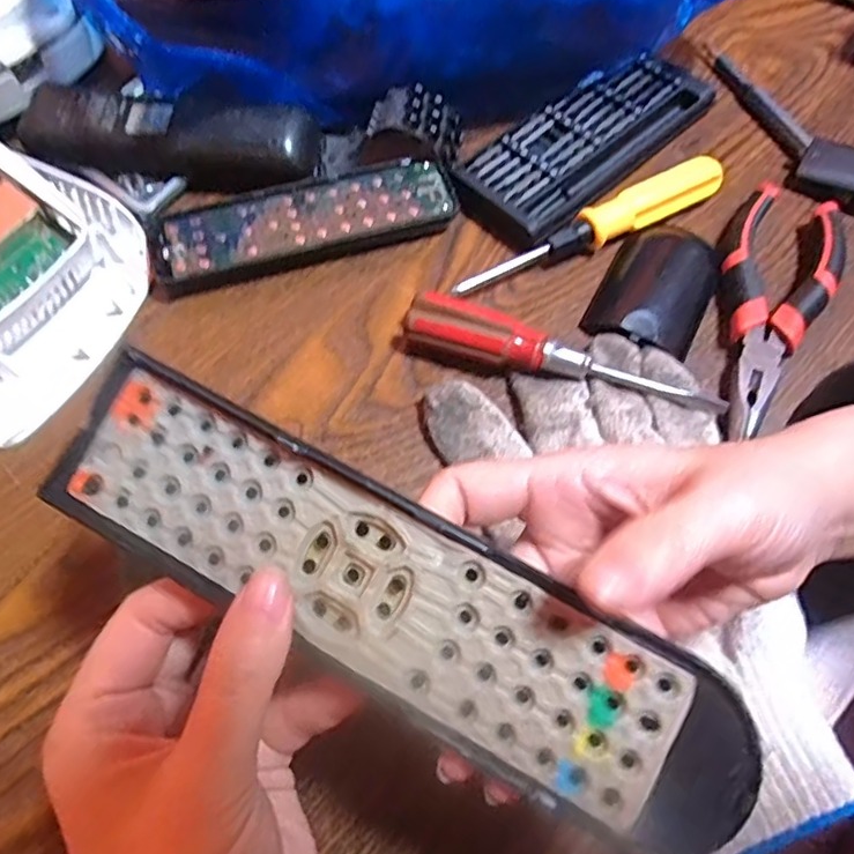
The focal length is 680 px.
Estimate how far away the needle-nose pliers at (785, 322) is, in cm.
31.4
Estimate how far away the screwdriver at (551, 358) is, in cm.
30.3
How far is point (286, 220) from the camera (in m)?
0.340
